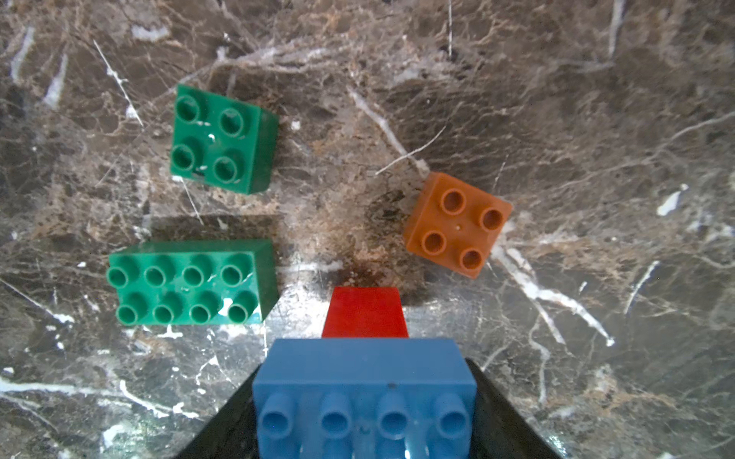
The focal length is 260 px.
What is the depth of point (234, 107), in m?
0.095
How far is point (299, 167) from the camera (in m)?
0.118
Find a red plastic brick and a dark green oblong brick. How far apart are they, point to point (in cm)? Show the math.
Red plastic brick: pixel (365, 314), depth ≈ 11.0 cm
Dark green oblong brick: pixel (190, 284), depth ≈ 10.7 cm
Offset across the image ≈ 7.3 cm
Depth offset = 11.0 - 10.7 = 0.3 cm
Distance = √(offset across the image² + depth offset²) = √(7.3² + 0.3²) = 7.3 cm
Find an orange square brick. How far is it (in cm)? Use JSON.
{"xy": [458, 225], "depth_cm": 10.2}
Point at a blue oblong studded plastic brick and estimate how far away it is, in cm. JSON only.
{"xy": [364, 373], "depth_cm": 7.6}
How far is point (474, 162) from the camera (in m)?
0.116
